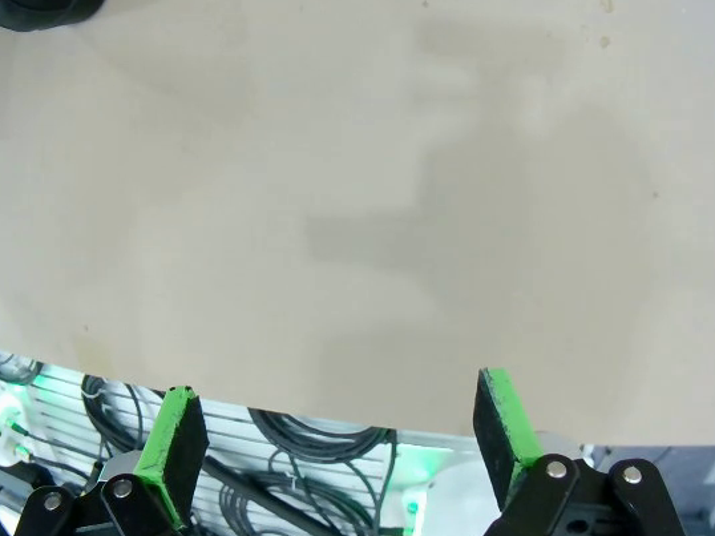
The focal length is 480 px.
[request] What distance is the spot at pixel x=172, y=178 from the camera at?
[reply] Approx. 29.4 cm
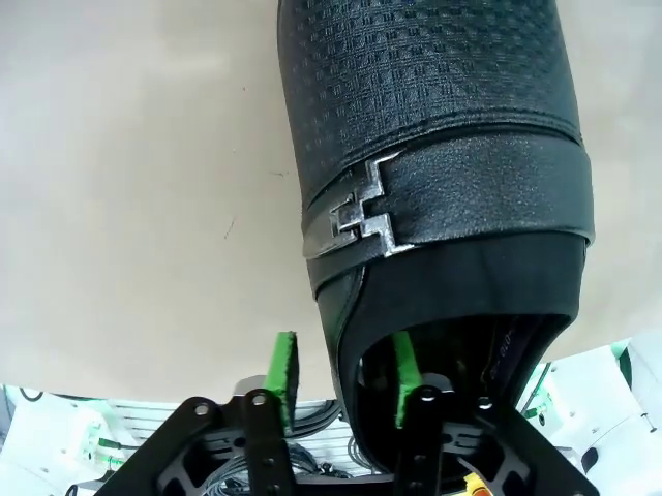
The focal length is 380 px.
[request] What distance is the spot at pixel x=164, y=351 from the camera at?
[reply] Approx. 20.4 cm
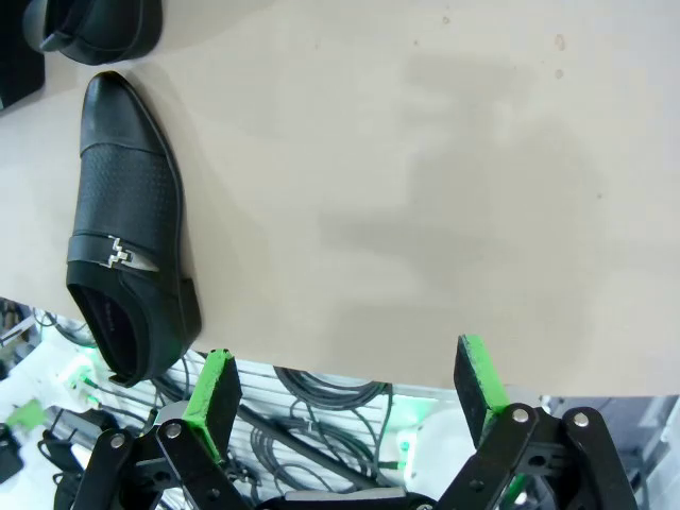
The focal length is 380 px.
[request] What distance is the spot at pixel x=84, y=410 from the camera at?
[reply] Approx. 70.1 cm
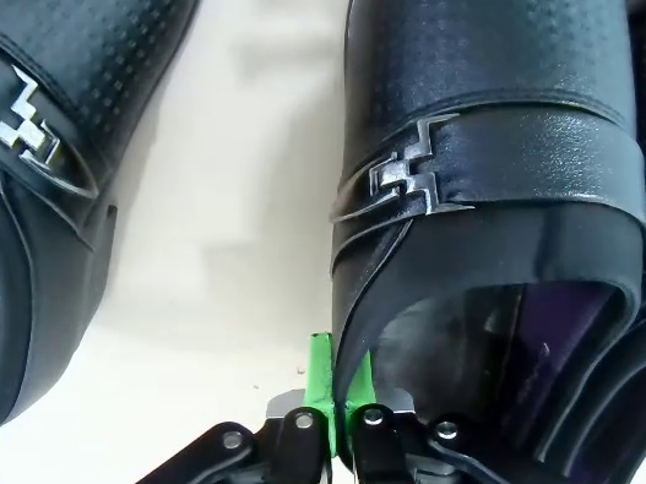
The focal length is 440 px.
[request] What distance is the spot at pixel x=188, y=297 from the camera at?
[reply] Approx. 19.9 cm
